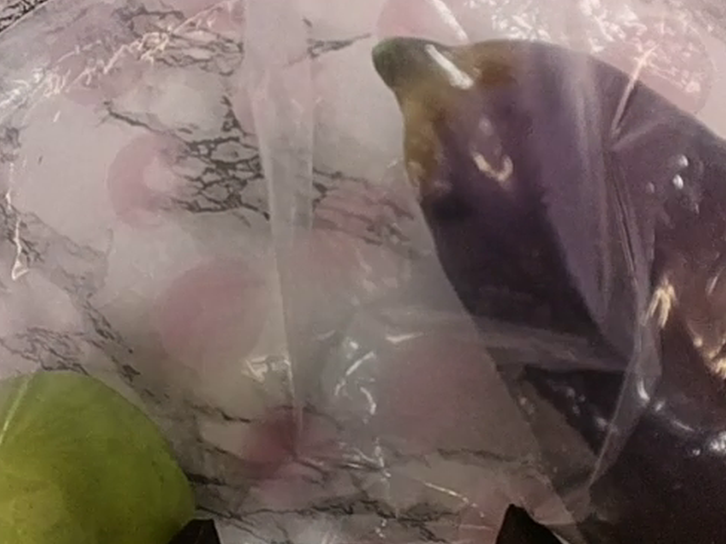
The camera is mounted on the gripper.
The distance from the camera to pixel (277, 367) is 11.9 cm.
The z-distance from the camera to pixel (357, 409) is 11.7 cm.
The range from the camera to pixel (493, 367) is 11.5 cm.
